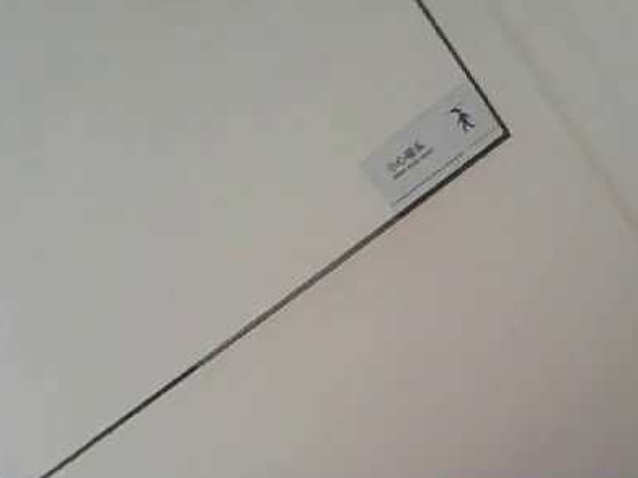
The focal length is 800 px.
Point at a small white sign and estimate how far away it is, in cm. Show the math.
Position in the image: (459, 129)
Edges: (377, 189), (487, 106)
Span in pixels = √((487 - 377)² + (189 - 106)²) = 138 px
Physical span ≈ 14.8 cm
Distance from the camera = focal length · physical span / span in pixels = 800 · 14.8 / 138 = 85.8 cm
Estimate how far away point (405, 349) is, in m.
0.97
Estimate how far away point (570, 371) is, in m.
0.98
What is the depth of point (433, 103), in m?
0.86
